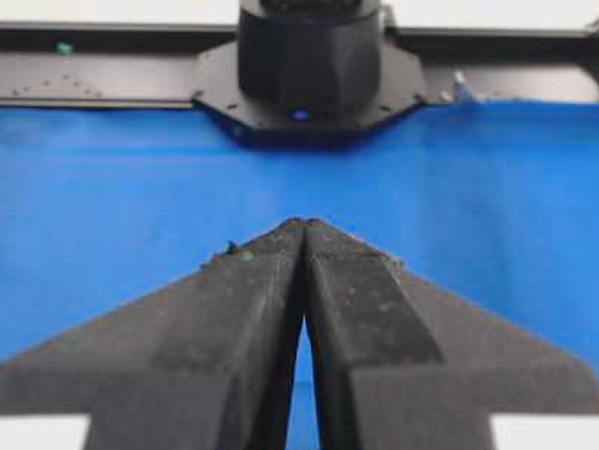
**Where in the image can you see a black frame rail?**
[62, 76]

**Compute the depth of point [455, 75] in camera coordinates. Use inches.**
31.6 inches

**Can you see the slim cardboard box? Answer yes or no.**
no

**How far does point [544, 69] lie from the point of view of this shot (inches)?**
35.0 inches

